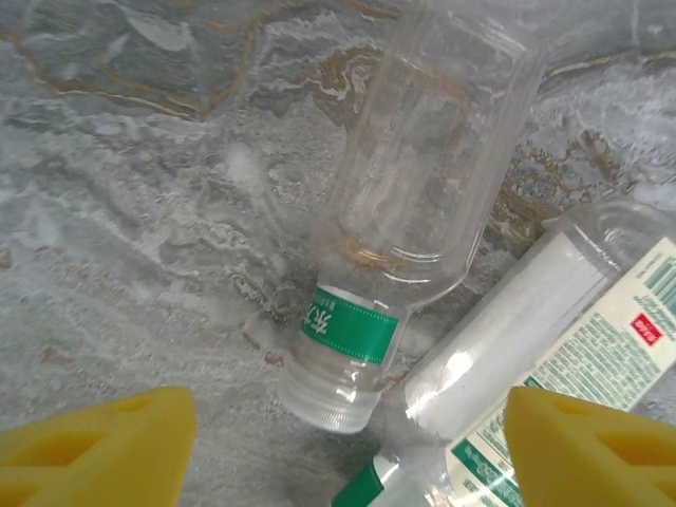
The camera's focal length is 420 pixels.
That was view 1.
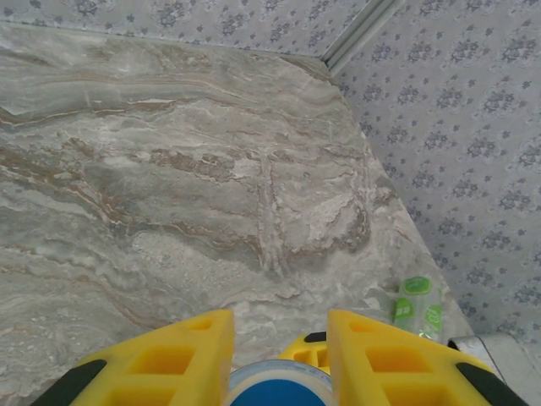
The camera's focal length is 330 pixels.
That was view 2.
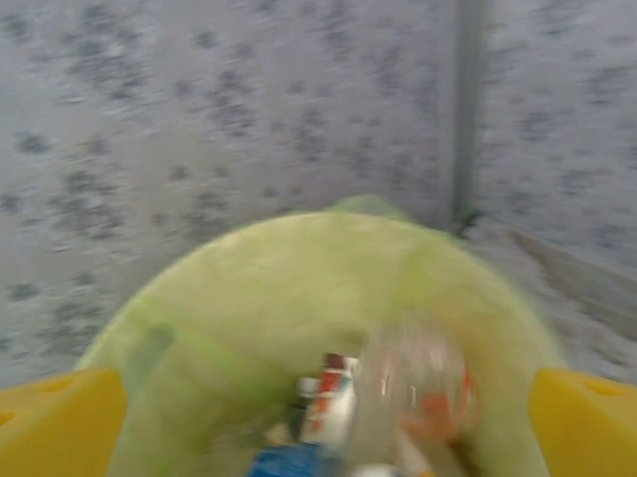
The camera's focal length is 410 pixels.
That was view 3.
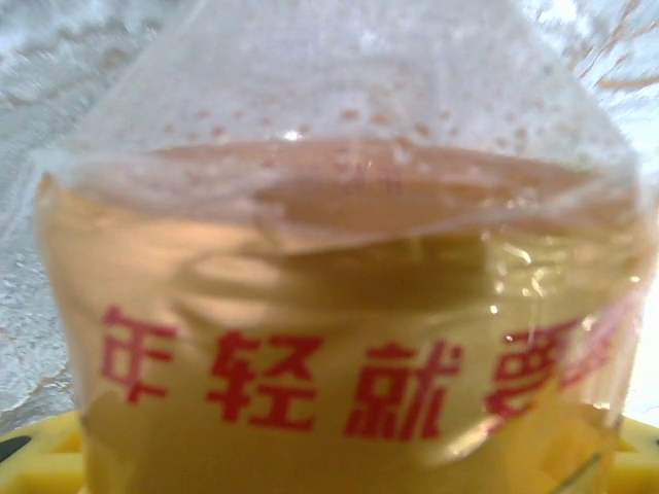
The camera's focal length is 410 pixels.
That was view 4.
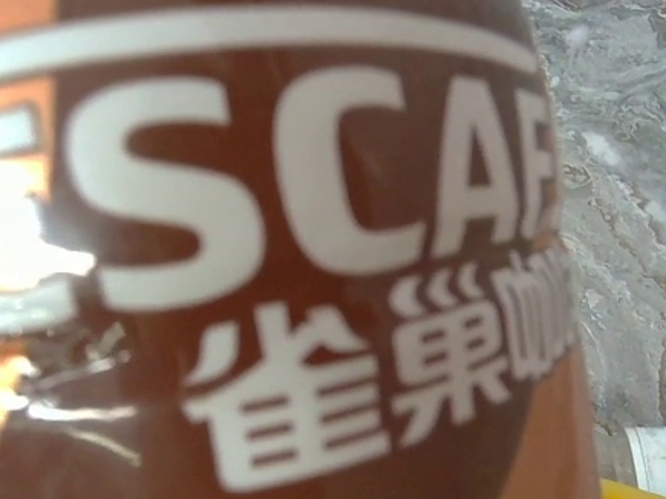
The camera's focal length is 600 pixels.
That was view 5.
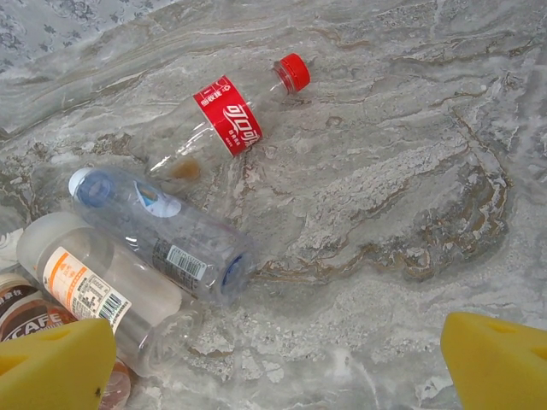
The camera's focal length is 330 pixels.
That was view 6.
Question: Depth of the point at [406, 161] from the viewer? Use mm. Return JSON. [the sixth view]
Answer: {"answer_mm": 264}

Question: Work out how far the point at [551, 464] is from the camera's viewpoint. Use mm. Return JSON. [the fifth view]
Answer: {"answer_mm": 61}

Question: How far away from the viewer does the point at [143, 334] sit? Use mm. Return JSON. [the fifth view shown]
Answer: {"answer_mm": 49}

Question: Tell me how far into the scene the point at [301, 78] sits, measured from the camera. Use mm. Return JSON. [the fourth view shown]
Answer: {"answer_mm": 147}

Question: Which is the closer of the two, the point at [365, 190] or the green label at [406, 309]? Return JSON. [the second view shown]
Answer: {"answer": "green label at [406, 309]"}

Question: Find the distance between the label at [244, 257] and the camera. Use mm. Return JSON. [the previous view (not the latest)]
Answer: {"answer_mm": 51}

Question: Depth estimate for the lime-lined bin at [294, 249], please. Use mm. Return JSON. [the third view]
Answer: {"answer_mm": 286}

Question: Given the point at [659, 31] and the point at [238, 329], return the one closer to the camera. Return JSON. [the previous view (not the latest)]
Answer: {"answer": "point at [238, 329]"}

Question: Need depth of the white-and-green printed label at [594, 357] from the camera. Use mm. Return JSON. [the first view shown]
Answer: {"answer_mm": 144}

